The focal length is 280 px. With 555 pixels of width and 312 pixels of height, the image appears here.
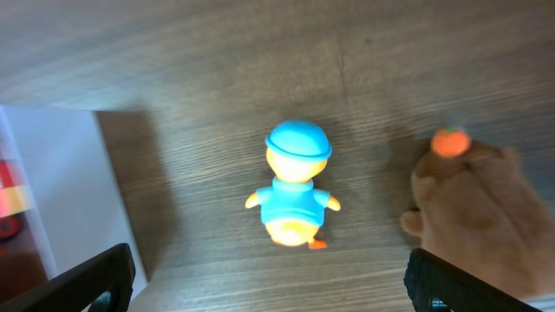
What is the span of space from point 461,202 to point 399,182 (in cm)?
6.9

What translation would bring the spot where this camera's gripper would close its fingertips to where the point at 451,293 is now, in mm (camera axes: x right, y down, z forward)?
(46, 1, -23)

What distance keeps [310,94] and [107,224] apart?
0.22 m

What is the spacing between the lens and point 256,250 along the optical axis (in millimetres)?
276

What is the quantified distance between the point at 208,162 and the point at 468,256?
21.9cm

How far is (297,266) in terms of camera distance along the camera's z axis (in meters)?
0.27

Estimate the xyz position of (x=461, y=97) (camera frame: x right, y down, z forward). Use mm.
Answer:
(160, -49, 239)

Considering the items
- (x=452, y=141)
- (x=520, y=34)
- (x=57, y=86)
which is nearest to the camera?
(x=452, y=141)

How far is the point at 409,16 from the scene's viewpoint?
237 mm

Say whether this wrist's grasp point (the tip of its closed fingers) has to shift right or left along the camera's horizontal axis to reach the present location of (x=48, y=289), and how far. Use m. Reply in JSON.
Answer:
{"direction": "left", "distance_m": 0.051}

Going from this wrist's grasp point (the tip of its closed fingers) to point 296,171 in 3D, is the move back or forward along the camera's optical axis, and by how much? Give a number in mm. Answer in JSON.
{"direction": "forward", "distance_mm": 129}

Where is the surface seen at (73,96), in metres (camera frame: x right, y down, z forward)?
(-0.204, -0.059, 0.282)

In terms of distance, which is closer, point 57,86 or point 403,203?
point 403,203

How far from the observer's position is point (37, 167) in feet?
0.68

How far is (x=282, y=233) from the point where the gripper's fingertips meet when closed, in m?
0.13

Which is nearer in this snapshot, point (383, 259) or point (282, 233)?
point (282, 233)

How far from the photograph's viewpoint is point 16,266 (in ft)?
1.01

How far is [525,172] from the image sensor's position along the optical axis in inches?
9.41

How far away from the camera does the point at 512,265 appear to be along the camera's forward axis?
0.17 m

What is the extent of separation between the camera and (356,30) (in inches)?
9.59

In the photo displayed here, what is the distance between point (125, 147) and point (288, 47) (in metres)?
0.19

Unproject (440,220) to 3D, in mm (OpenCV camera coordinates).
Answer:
(116, 46, 197)

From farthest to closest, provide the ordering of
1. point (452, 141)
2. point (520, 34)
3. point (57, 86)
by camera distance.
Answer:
point (57, 86), point (520, 34), point (452, 141)

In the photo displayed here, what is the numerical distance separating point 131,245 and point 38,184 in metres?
0.11

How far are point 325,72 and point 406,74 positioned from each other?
0.227 ft

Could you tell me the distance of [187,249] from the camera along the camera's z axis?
0.28 meters

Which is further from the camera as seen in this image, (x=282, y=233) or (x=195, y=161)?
(x=195, y=161)
